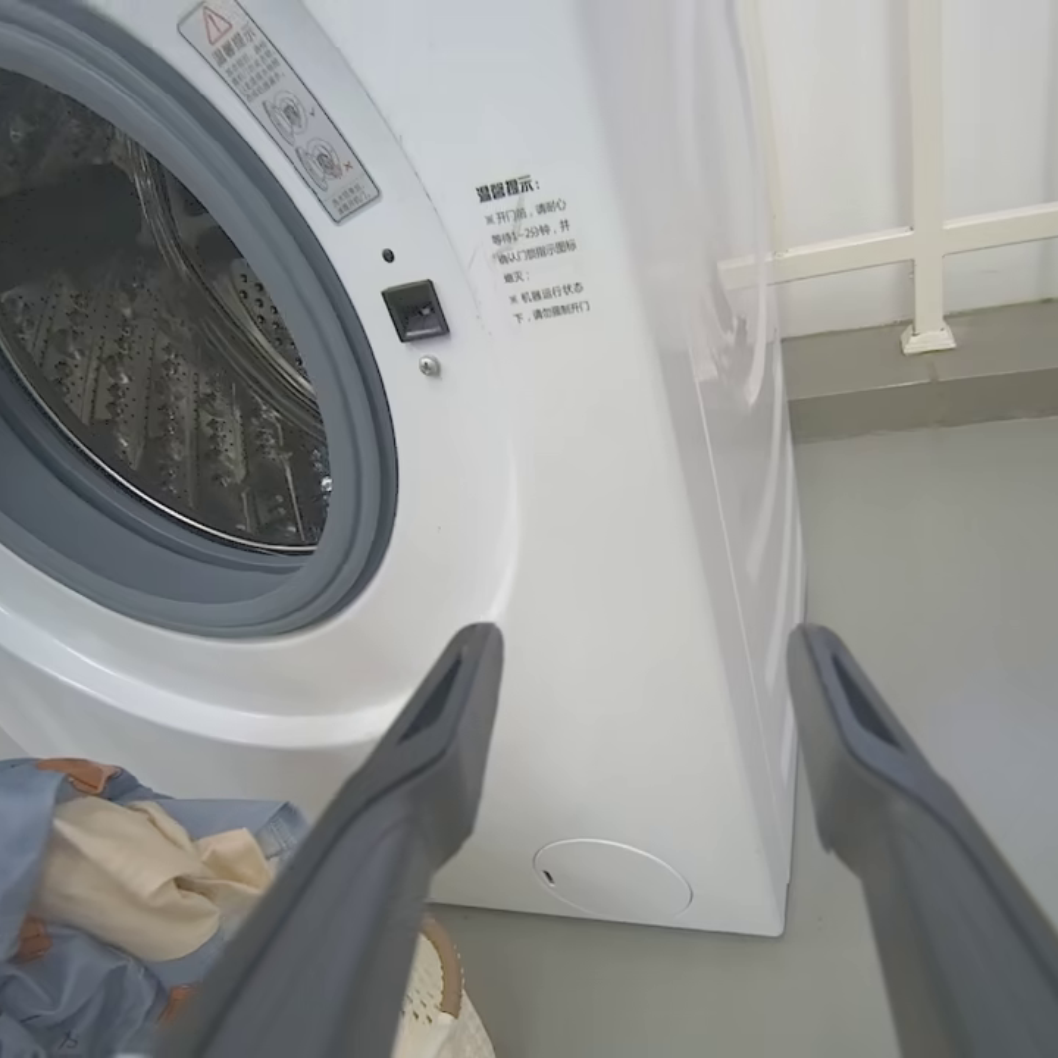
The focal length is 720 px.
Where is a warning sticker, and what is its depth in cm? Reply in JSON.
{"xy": [535, 259], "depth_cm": 23.2}
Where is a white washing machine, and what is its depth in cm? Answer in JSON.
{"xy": [228, 276], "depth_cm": 61.2}
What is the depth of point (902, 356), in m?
0.975
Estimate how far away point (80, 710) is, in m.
0.478
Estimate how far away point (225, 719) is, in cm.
46.0
